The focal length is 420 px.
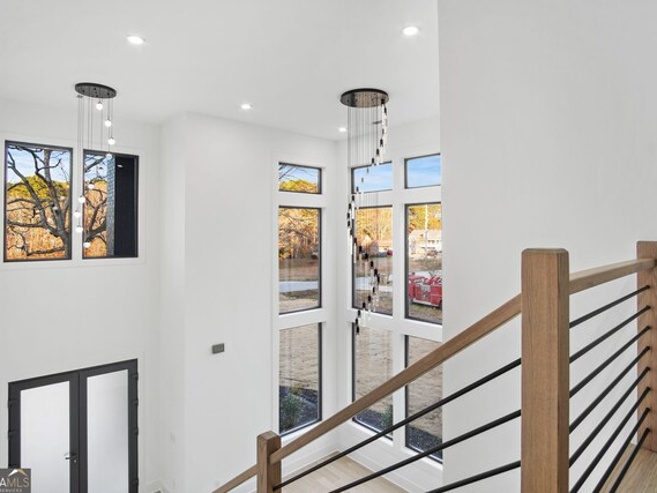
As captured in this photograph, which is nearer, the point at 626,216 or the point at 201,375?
the point at 626,216

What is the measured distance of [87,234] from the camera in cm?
482

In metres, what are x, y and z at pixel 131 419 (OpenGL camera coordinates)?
(-2.38, -2.09, -5.02)

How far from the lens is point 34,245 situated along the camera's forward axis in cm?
447

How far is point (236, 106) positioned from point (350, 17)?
86.3 inches

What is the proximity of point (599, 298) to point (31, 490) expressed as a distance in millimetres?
5652

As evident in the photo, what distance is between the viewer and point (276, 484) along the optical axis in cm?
201

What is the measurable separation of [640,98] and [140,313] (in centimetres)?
513

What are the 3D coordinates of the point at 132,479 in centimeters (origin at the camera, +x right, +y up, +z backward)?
(-235, -279, -497)

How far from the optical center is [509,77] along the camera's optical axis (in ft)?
6.42

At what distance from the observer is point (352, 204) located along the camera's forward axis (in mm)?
4814

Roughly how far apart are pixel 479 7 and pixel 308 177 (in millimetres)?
4242

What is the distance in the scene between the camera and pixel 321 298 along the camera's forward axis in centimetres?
630

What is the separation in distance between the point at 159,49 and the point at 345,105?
200 cm

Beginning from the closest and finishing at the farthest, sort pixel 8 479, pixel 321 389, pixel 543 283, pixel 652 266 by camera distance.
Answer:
1. pixel 543 283
2. pixel 652 266
3. pixel 8 479
4. pixel 321 389

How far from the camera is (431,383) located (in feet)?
17.3

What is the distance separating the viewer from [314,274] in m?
6.27

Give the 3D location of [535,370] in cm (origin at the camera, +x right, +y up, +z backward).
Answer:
(43, -26, -87)

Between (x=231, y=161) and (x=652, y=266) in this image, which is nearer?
(x=652, y=266)

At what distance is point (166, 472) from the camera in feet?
16.4

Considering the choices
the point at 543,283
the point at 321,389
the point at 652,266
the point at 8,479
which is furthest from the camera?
the point at 321,389

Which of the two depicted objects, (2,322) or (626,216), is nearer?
(626,216)

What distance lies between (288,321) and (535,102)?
455cm
